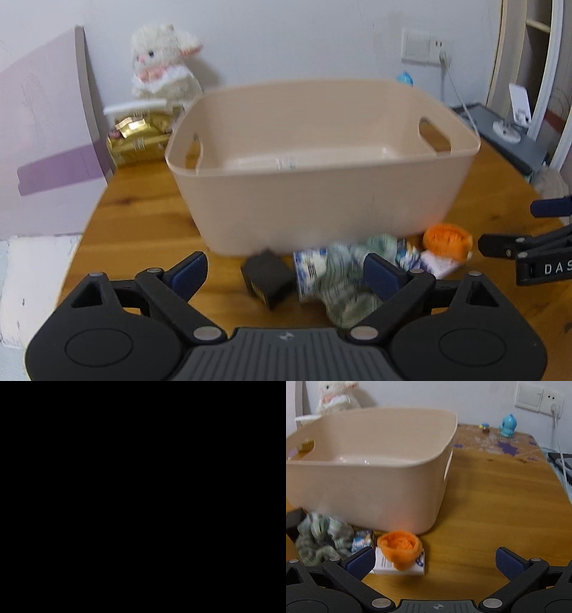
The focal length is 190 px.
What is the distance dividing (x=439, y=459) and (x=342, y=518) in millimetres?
155

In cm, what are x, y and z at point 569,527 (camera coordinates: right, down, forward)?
(23.4, 4.8, 24.9)

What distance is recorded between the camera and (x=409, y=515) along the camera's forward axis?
208 mm

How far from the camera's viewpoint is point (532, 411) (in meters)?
0.501

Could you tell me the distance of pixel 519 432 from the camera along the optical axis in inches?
21.91

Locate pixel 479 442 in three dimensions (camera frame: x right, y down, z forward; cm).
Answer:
(13.1, -14.4, 46.9)

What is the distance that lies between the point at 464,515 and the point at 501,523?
56mm

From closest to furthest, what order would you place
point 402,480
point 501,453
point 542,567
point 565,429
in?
point 542,567
point 402,480
point 501,453
point 565,429

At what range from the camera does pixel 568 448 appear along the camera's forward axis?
54.2 cm

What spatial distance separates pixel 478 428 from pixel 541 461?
224 millimetres

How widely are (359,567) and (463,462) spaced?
13.05 inches

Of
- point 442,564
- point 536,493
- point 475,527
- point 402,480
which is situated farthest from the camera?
point 536,493

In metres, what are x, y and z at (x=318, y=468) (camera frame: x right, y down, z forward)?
(-0.118, -0.032, 0.174)

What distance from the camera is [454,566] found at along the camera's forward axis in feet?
0.701

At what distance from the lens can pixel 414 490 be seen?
0.183 m

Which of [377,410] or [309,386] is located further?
[309,386]

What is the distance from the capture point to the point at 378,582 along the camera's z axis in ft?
0.649

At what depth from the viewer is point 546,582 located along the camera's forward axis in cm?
7.3

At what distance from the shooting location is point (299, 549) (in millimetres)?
192

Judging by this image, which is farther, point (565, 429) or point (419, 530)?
point (565, 429)

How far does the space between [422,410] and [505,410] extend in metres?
0.356

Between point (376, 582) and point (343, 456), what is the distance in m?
0.311

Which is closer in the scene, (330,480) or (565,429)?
(330,480)
